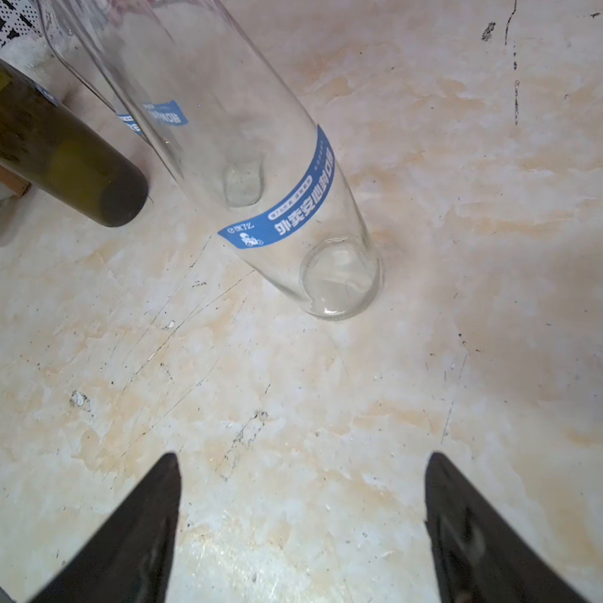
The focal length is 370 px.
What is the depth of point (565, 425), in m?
0.224
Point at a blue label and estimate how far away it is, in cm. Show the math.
Location: (283, 219)
Endpoints: (242, 248), (333, 153)
Span in the image = sqrt((333 - 242)**2 + (248 - 153)**2) = 132 px
Real span ~ 6.3 cm
Distance = focal length * real span / span in the image = 370 * 6.3 / 132 = 17.7 cm
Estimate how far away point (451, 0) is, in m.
0.369
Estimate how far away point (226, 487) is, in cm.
28.7
